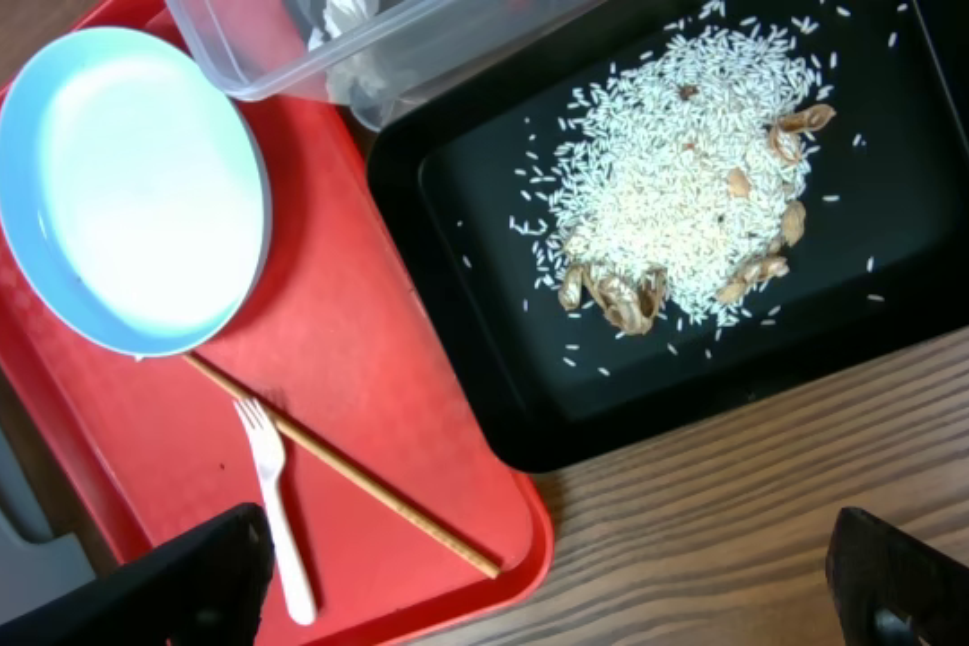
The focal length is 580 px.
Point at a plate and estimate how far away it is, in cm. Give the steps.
Location: (130, 176)
Endpoints: (55, 41), (205, 340)
Span in the image = √((205 - 55)² + (340 - 41)²) = 335 px
Real span ≈ 18.3 cm
Distance = focal length × real span / span in the image = 580 × 18.3 / 335 = 31.7 cm
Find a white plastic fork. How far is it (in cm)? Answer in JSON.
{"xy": [264, 440], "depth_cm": 36.1}
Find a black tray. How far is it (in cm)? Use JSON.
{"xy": [955, 207], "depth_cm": 26.6}
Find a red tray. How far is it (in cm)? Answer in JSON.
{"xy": [329, 343], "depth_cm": 34.6}
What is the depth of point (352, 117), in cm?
31.7
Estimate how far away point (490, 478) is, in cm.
34.2
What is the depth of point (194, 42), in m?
0.218
